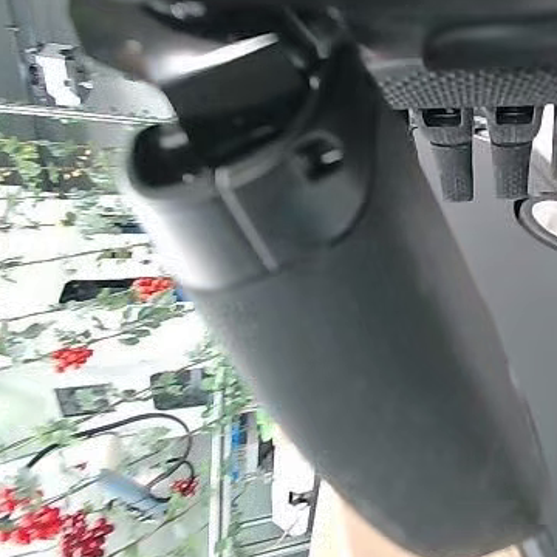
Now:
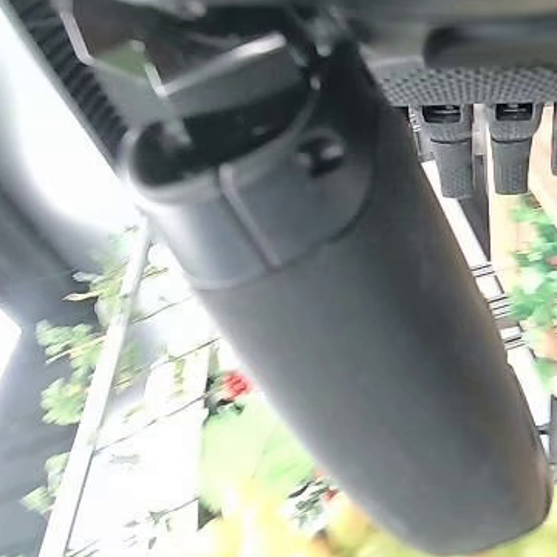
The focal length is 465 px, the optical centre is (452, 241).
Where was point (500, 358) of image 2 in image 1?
on the gripper
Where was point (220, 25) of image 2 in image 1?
on the gripper
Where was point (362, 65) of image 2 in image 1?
on the gripper
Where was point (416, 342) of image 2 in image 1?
on the gripper
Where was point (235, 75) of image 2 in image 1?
on the gripper
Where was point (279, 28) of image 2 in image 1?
on the gripper
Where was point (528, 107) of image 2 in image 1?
on the gripper
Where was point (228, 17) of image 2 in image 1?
on the gripper
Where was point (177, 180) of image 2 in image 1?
on the gripper
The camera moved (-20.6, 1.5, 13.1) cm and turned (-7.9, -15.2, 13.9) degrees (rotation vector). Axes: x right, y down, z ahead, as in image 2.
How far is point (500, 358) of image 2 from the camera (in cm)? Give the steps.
Match in image 1: it moves with the camera, so can't triangulate
Depth ≈ 8.6 cm
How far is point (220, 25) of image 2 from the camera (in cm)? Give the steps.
Match in image 1: it moves with the camera, so can't triangulate
Depth ≈ 4.8 cm
